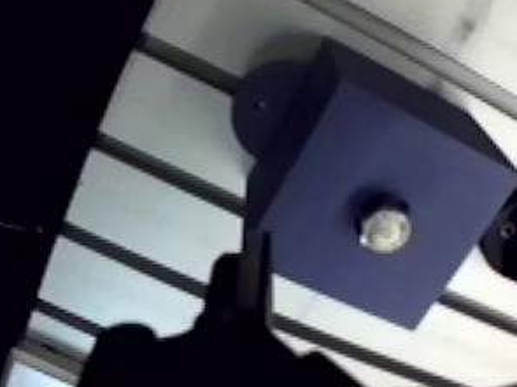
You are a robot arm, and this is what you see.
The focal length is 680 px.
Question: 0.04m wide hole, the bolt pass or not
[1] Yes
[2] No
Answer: 1

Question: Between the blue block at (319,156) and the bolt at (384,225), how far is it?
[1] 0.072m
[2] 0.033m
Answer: 2

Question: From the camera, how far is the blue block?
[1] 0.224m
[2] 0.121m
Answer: 1

